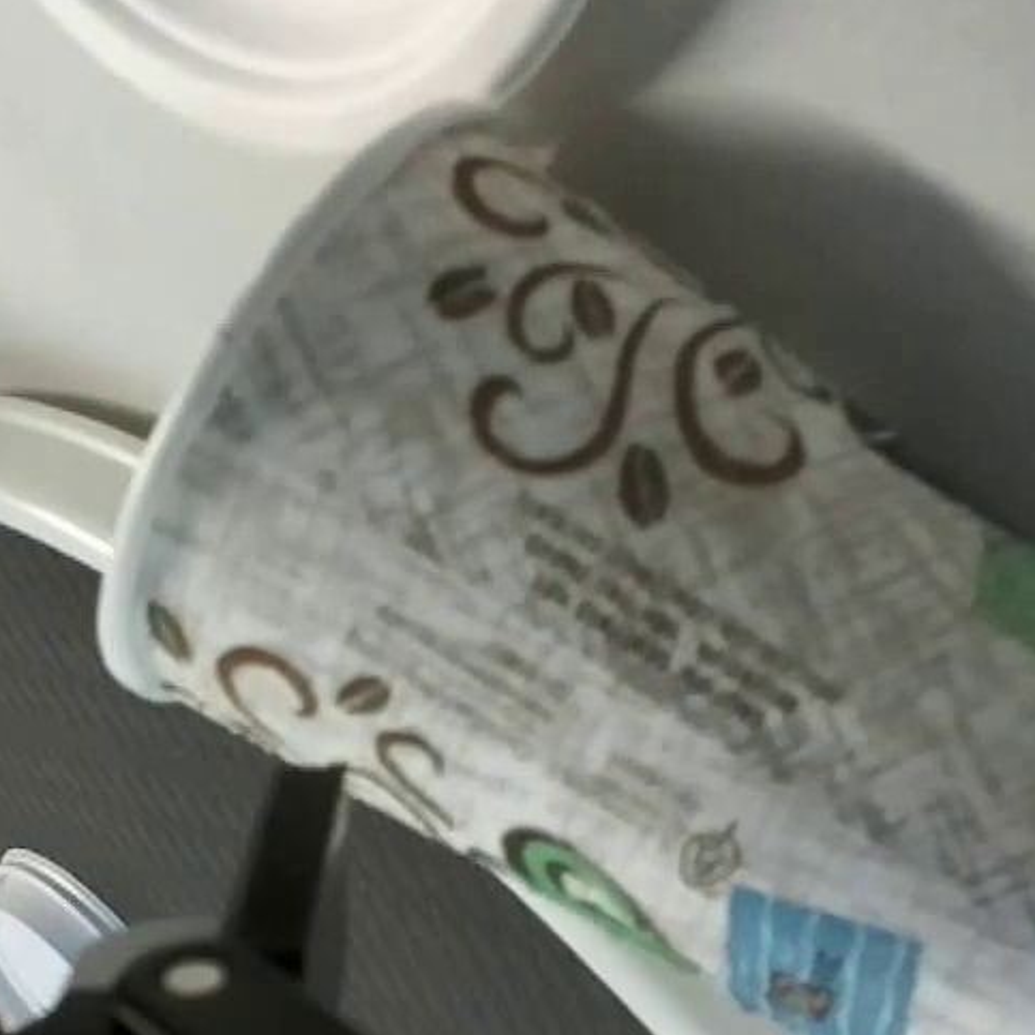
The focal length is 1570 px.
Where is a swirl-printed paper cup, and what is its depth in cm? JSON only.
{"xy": [536, 568], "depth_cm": 15.8}
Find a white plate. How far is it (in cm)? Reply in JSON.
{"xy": [309, 11], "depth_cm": 22.2}
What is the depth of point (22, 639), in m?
0.391
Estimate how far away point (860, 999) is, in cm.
16.4
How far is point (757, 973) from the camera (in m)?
0.168
